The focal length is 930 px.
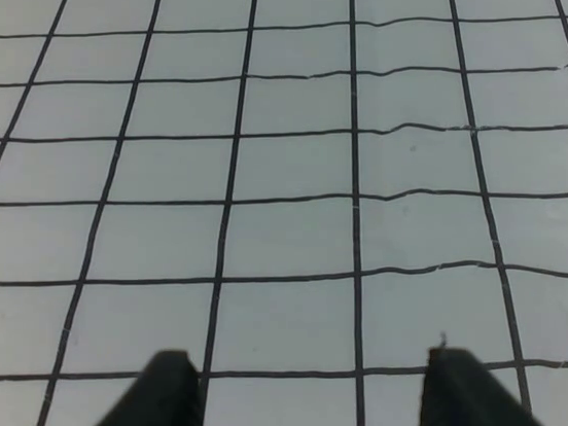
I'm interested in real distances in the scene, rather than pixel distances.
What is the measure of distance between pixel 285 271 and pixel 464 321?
0.207 ft

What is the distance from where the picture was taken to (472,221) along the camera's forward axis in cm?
33.2

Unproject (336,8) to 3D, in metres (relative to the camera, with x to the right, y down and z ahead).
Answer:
(0.025, -0.098, 0.440)

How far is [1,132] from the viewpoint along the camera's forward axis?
38.8 cm

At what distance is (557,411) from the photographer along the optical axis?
0.28 meters

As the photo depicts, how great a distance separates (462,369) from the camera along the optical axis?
0.351 feet

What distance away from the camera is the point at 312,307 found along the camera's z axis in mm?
309

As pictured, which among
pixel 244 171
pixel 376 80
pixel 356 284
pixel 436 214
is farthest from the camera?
pixel 376 80

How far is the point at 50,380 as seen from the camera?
0.969 feet

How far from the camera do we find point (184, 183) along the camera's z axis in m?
0.36

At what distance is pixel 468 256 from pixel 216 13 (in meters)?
0.19

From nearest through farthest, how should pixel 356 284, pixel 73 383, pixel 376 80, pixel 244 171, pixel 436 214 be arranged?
pixel 73 383 → pixel 356 284 → pixel 436 214 → pixel 244 171 → pixel 376 80

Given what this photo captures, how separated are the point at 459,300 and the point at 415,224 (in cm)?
3.8

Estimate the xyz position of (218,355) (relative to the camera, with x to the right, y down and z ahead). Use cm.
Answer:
(-2.1, 4.5, 29.8)

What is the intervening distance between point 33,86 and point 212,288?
149mm

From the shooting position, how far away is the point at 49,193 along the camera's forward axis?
35.8 centimetres

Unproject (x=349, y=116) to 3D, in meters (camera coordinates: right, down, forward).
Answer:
(0.027, -0.040, 0.380)

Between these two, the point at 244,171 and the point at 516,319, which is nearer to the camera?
the point at 516,319

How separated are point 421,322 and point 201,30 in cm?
19.9

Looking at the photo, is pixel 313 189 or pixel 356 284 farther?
pixel 313 189

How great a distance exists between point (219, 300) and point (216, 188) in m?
0.06

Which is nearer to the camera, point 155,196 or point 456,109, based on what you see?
point 155,196

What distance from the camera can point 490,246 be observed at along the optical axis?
12.72 inches
